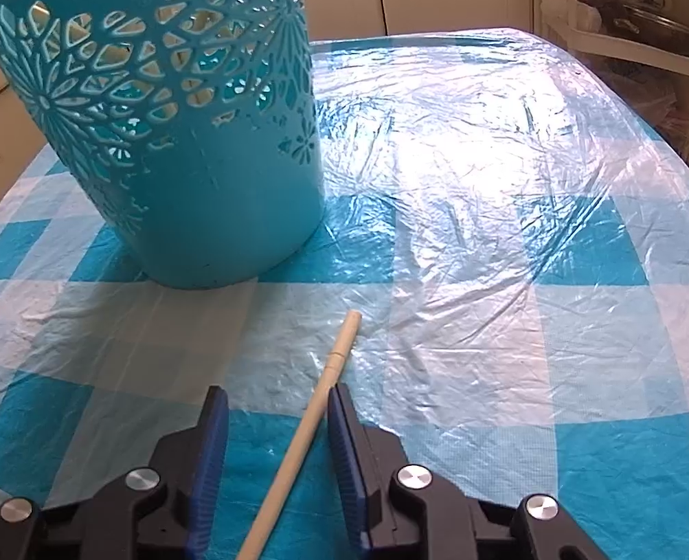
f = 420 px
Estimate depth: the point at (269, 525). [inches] 4.0 in.
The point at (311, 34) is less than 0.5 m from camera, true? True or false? False.
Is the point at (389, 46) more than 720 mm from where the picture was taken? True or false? False.
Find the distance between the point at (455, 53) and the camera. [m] 0.303 m.
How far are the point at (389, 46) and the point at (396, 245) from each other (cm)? 24.0 cm.
